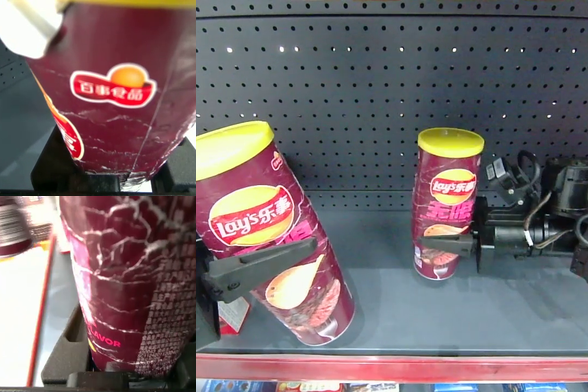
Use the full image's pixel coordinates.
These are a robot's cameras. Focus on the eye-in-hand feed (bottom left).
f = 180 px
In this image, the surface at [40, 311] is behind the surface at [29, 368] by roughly 0.062 m.
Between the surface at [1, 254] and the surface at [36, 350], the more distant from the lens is the surface at [36, 350].
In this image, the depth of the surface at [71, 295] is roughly 0.307 m.
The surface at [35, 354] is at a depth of 0.242 m.
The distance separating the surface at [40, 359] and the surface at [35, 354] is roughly 0.011 m.
